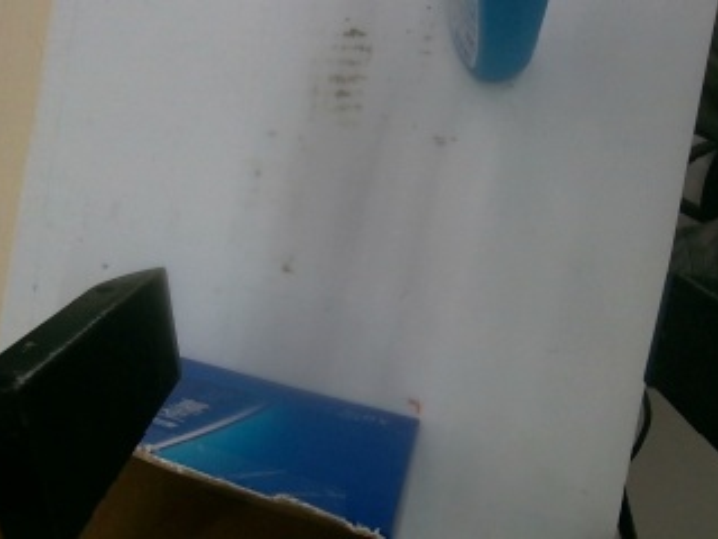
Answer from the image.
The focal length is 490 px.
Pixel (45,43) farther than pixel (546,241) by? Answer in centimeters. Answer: 8
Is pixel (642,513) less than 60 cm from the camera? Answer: No
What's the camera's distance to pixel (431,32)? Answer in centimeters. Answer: 35
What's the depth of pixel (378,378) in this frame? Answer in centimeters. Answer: 35
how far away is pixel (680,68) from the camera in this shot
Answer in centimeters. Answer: 32
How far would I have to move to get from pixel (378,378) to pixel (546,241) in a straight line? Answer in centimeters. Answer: 15
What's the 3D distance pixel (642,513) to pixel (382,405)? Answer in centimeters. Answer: 86
